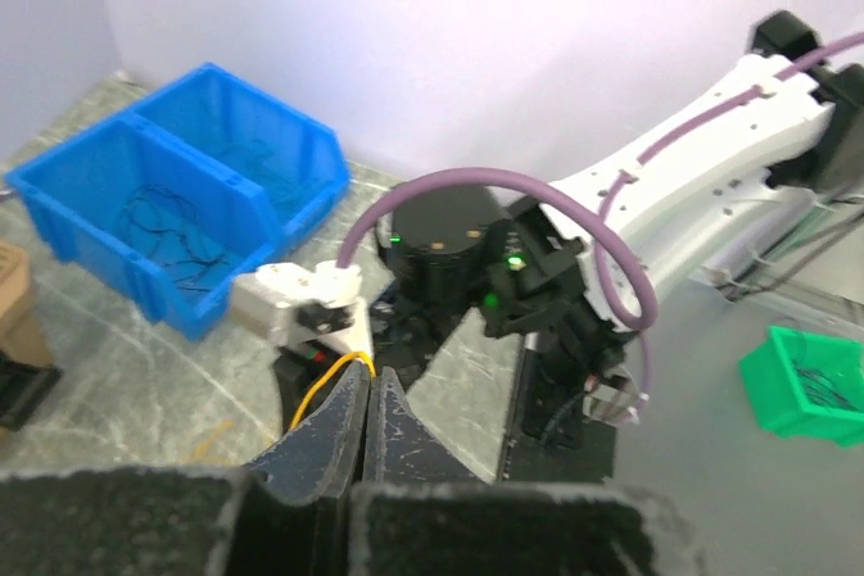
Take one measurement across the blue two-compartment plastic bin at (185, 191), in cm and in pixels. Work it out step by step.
Real size: about 31.1 cm
Opposite edges: (89, 270), (271, 97)
Size in the image = sqrt((271 - 89)^2 + (270 - 97)^2) = 251 px
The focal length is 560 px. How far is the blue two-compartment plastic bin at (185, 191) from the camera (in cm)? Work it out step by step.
Depth = focal length * real size / size in the image = 560 * 31.1 / 251 = 69.4 cm
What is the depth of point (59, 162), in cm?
59.4
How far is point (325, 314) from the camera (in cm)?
27.3
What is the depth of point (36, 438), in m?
0.53
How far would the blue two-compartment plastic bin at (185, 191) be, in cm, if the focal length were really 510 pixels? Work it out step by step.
Depth = focal length * real size / size in the image = 510 * 31.1 / 251 = 63.2 cm
